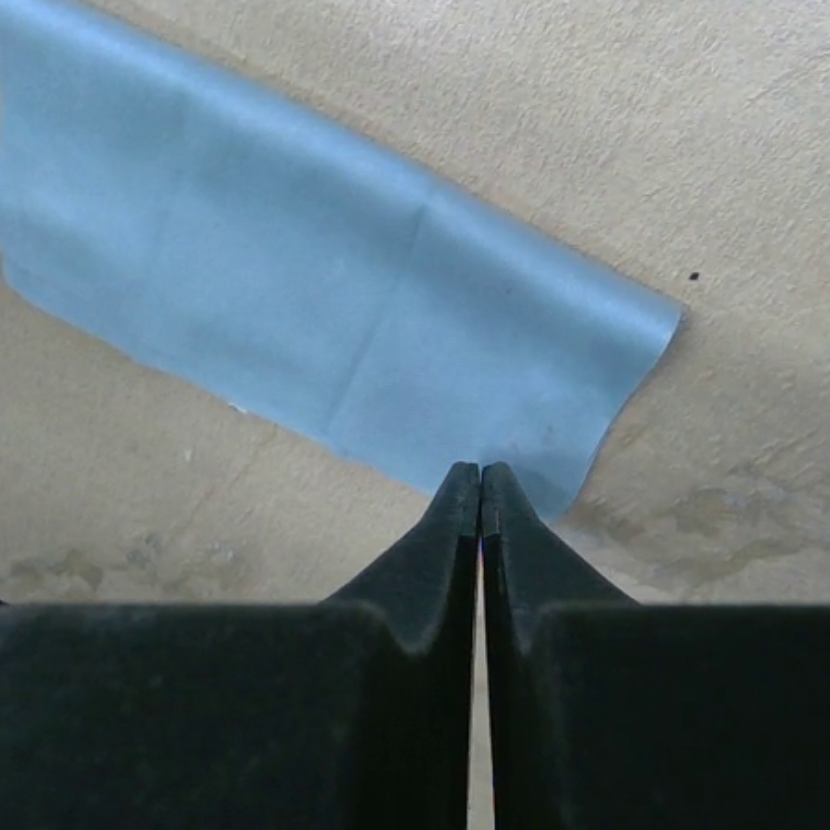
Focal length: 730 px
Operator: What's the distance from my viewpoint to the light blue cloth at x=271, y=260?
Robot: 5.9 inches
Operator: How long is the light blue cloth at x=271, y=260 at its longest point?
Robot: 5.6 inches
